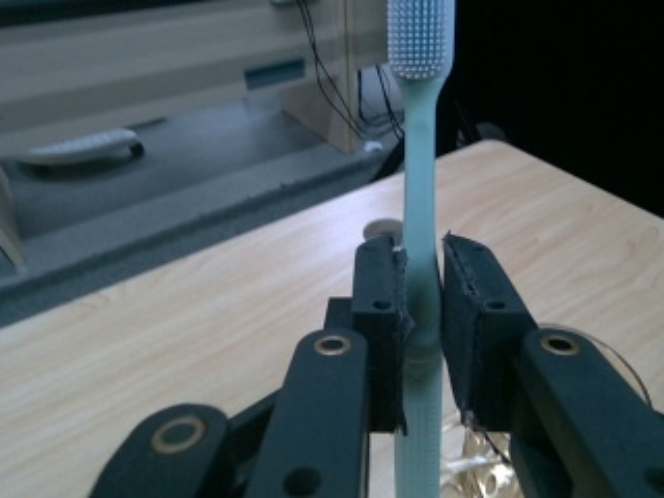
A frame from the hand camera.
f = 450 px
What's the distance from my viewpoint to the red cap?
I don't see a red cap.
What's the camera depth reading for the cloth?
This photo doesn't show any cloth.
Estimate the distance that separates the mint-green plastic toothbrush @ [420, 187] and pixel [237, 256].
about 357 mm
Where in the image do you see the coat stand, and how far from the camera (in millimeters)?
No coat stand in view, so I can't say.
